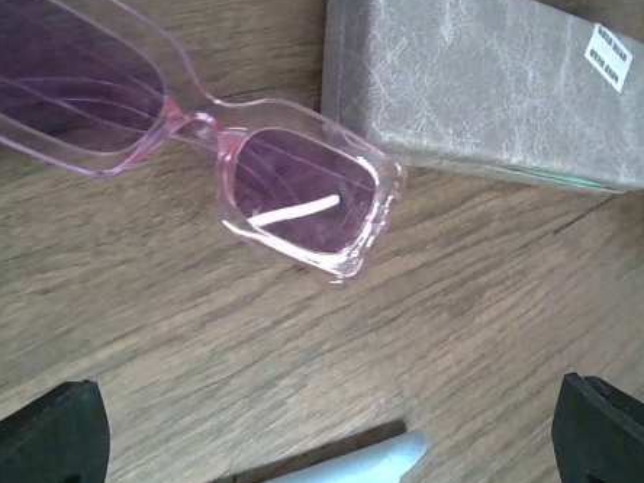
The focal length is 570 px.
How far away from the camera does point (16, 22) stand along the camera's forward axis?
159mm

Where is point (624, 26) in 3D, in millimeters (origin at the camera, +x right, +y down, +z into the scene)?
(162, -115, 293)

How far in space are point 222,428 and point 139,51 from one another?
12.5 centimetres

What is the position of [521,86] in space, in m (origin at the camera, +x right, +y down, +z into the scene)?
(0.074, -0.058, 0.207)

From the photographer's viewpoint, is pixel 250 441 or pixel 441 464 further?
pixel 441 464

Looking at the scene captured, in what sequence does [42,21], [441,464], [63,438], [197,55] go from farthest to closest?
[441,464] → [197,55] → [42,21] → [63,438]

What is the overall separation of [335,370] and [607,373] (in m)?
0.157

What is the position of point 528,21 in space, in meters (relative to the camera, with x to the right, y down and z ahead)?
(0.078, -0.084, 0.209)

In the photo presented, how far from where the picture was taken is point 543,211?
264mm

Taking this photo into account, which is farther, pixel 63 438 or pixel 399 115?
pixel 399 115

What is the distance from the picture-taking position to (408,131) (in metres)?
0.183

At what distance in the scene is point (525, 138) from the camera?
0.683ft

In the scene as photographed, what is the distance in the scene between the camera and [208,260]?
18.8cm

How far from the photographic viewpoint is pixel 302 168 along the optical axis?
0.176 m

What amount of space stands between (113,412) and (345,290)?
88mm

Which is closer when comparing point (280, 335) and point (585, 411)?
point (585, 411)

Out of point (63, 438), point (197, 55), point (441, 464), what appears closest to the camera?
point (63, 438)

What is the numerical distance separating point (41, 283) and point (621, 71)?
237 millimetres

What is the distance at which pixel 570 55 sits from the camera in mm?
220

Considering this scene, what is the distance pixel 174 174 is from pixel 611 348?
0.233m

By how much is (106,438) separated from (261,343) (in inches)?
3.94

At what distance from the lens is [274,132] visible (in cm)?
17.2

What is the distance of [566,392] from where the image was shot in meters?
0.093
